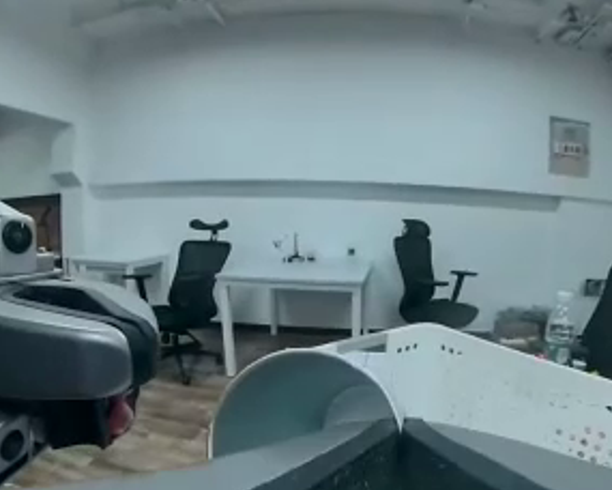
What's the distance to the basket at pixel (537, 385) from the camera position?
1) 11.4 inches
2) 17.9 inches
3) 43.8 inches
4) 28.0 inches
1)
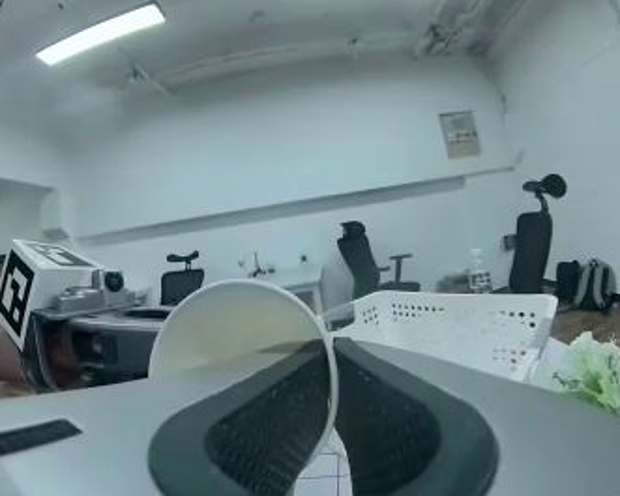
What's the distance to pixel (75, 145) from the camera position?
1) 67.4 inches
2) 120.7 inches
2)
